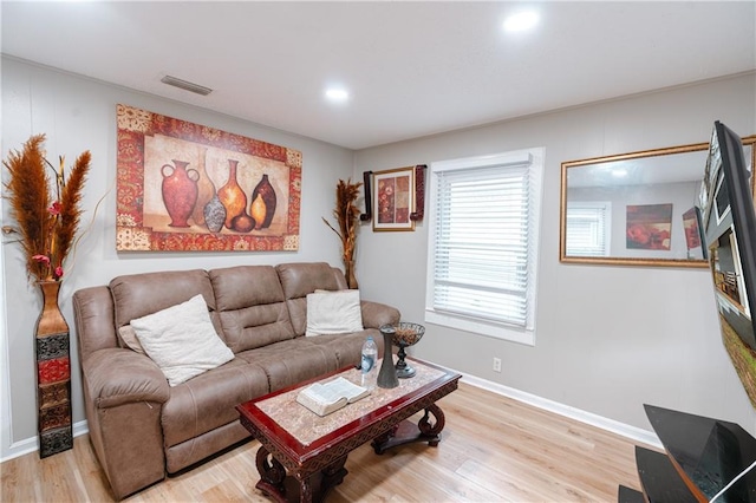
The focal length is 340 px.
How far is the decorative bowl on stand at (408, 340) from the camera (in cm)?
214.5
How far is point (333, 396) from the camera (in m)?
1.794
